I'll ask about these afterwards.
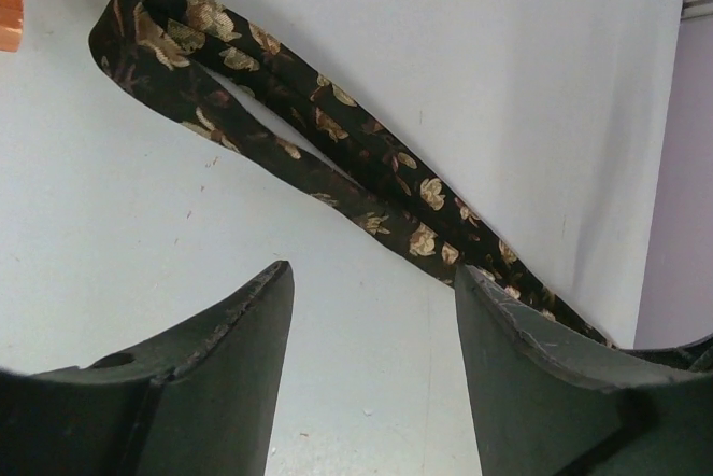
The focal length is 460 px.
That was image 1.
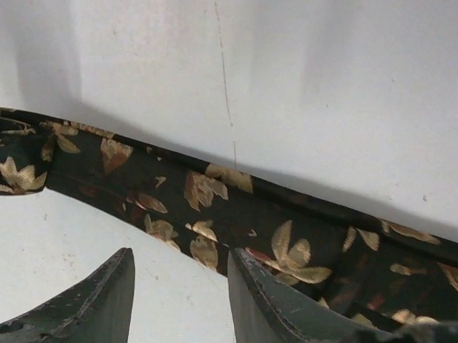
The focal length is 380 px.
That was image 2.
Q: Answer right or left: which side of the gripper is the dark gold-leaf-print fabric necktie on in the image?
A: Right.
